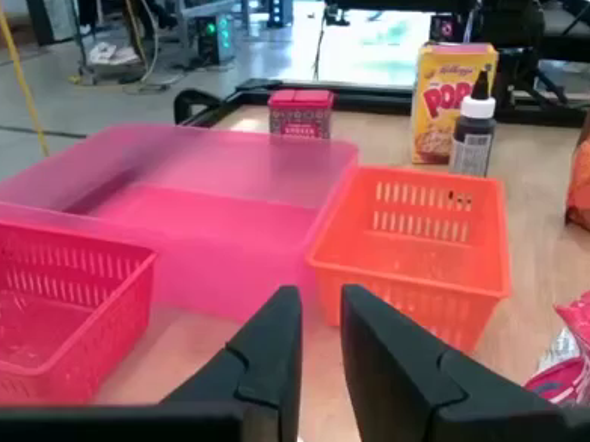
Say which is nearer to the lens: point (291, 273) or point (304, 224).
Point (291, 273), it seems.
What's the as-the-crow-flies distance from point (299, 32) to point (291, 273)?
approx 543.8cm
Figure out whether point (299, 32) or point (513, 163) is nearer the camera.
Point (513, 163) is closest.
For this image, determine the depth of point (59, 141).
303.7cm.
